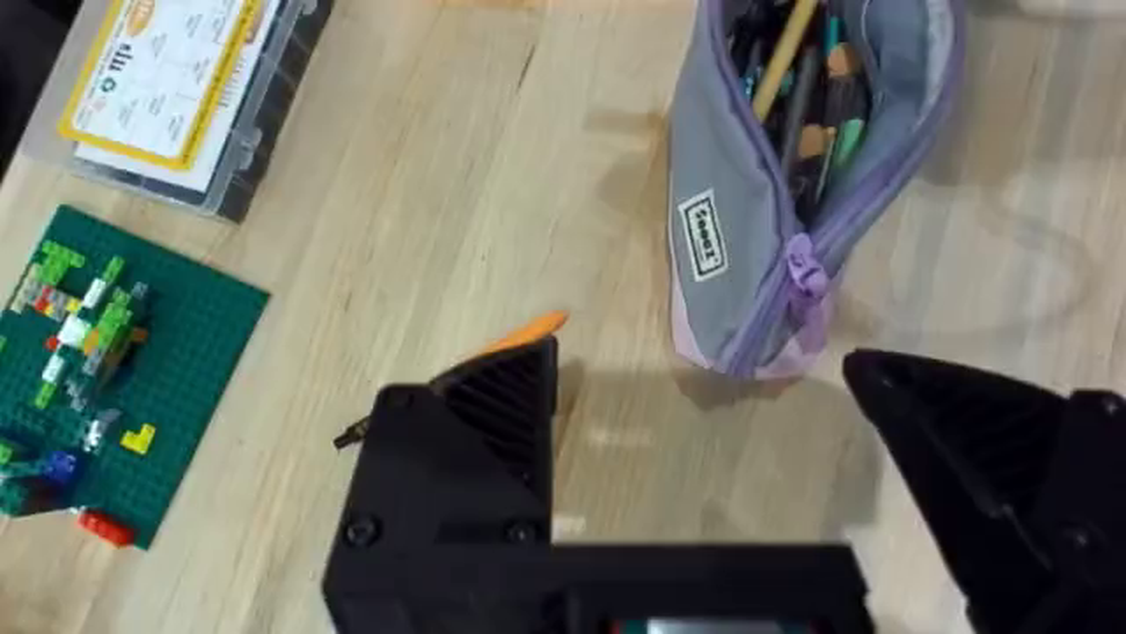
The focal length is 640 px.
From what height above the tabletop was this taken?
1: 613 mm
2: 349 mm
2
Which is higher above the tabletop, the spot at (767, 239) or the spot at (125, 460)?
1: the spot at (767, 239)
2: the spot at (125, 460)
1
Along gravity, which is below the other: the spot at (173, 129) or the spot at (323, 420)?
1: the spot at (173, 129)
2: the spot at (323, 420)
2
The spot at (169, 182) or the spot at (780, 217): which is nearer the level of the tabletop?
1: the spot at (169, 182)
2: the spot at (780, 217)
1
